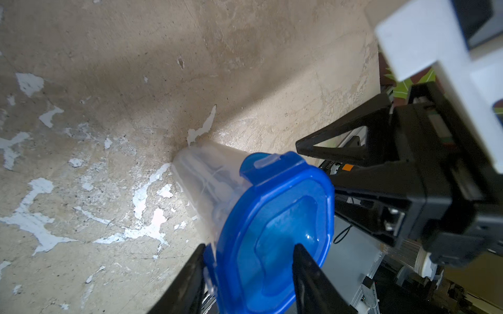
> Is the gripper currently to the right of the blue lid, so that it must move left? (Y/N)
N
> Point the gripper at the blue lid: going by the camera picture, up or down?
up
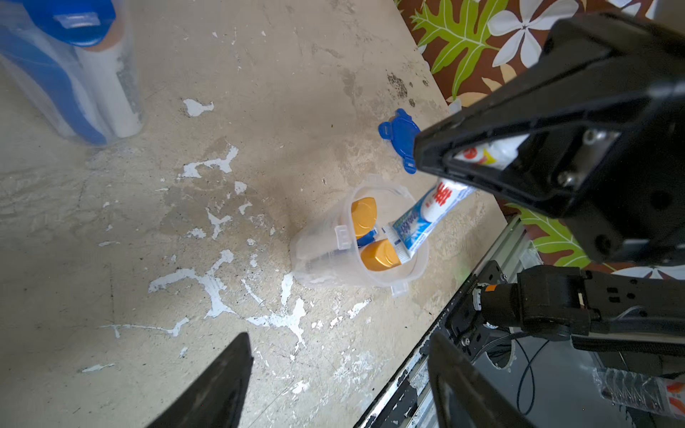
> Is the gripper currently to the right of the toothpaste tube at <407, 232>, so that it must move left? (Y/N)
N
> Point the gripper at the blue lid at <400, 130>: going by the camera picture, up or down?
up
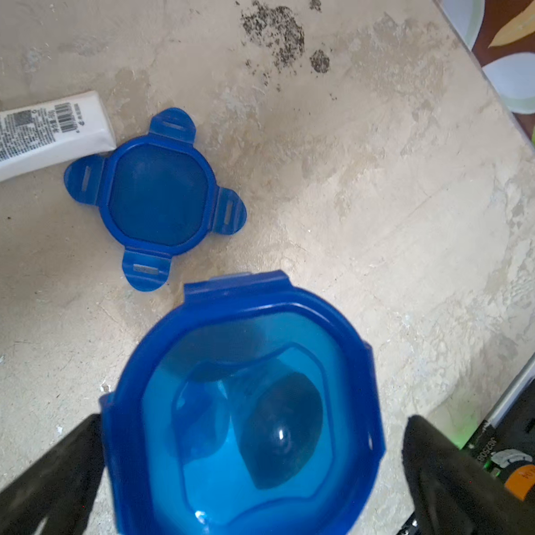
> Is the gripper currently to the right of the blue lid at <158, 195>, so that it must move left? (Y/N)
Y
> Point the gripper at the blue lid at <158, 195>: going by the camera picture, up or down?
up
